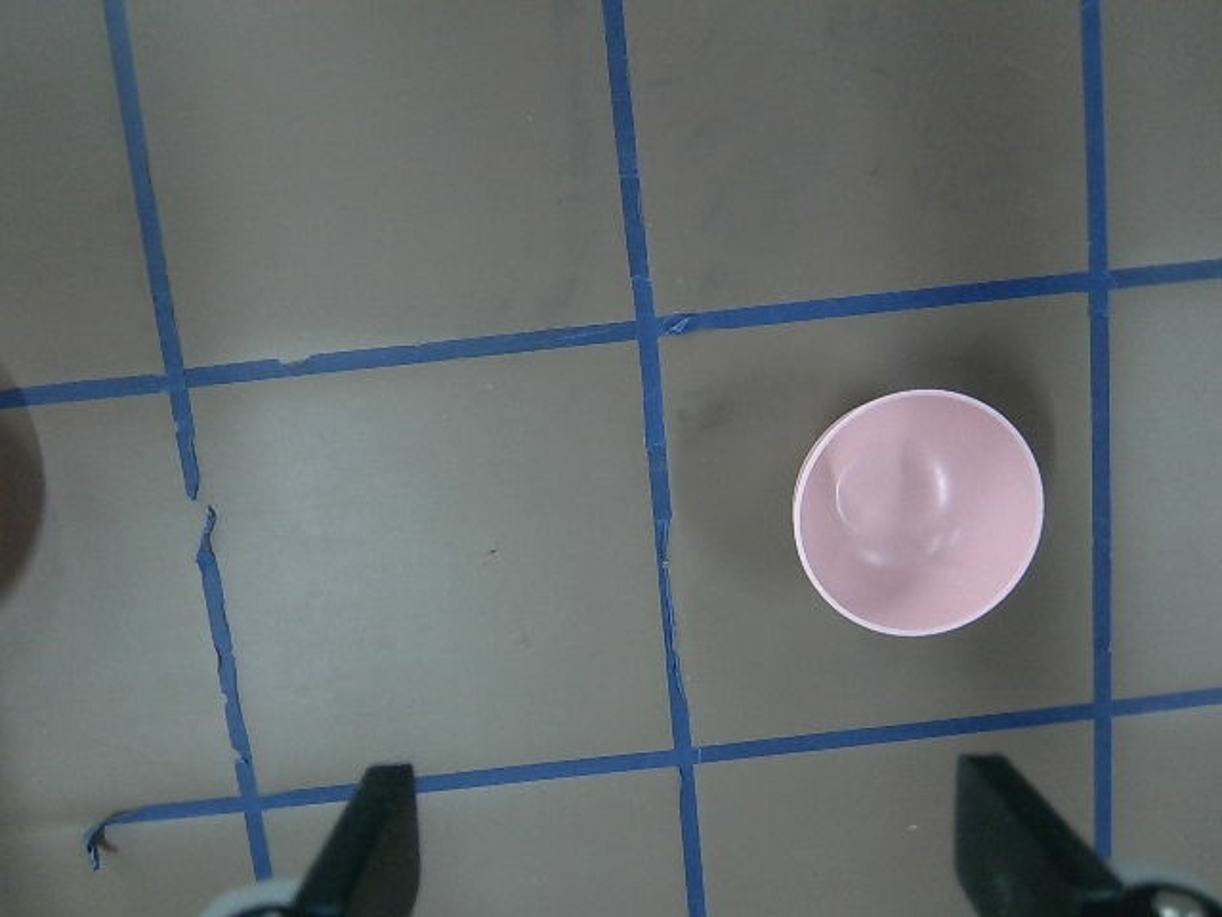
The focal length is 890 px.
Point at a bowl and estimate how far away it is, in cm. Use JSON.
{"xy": [919, 495], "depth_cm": 47.2}
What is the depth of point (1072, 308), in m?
0.461
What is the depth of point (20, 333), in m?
0.449
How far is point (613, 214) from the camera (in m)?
0.447
